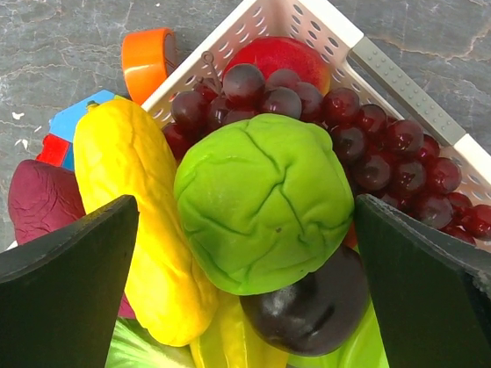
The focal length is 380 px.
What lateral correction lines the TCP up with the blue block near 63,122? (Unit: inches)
left: 5.5 inches
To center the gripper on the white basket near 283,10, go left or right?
right
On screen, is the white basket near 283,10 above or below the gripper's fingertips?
above
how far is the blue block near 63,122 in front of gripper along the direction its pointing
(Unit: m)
about 0.122 meters
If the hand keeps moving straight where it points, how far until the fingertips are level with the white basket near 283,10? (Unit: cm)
about 14.6 centimeters
